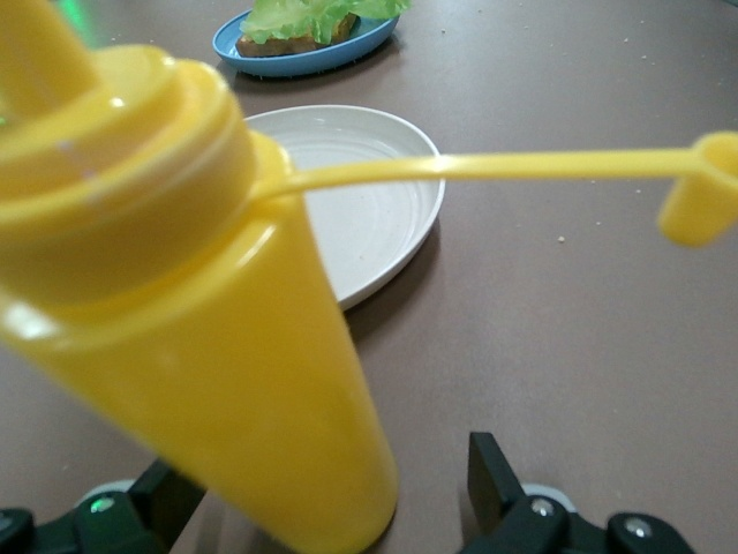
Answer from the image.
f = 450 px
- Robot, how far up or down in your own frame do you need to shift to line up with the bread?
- That's 0.262 metres up, gripper frame.
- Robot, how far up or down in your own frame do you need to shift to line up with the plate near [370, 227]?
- That's 0.078 metres up, gripper frame.
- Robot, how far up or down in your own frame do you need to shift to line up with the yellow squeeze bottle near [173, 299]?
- That's 0.070 metres up, gripper frame.
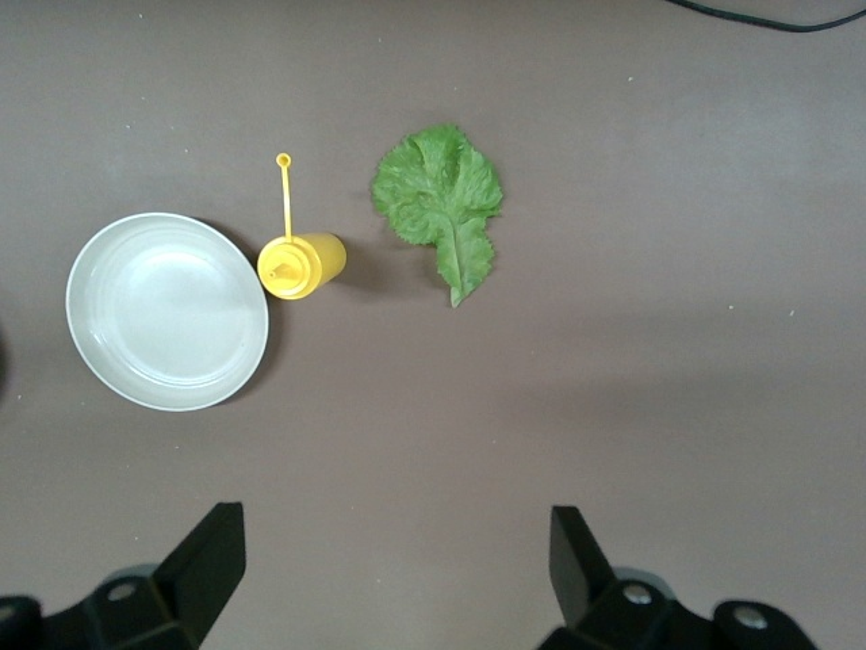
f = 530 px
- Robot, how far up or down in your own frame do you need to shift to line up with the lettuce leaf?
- That's 0.150 metres up, gripper frame.
